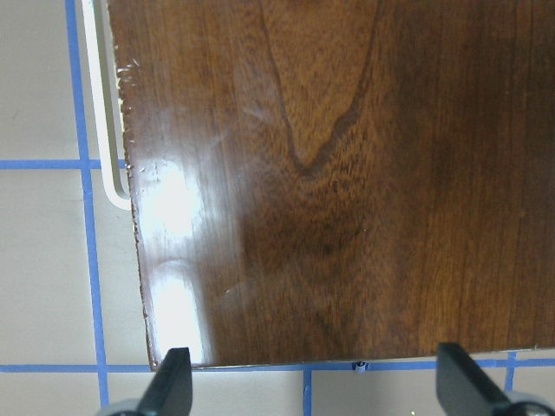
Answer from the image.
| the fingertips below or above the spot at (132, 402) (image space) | Above. |
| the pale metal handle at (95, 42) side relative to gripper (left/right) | Left. |
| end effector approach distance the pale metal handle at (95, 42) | 0.118 meters. |
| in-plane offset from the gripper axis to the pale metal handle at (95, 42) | 0.133 meters left and 0.154 meters up. |
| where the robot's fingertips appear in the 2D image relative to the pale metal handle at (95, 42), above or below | Below. |
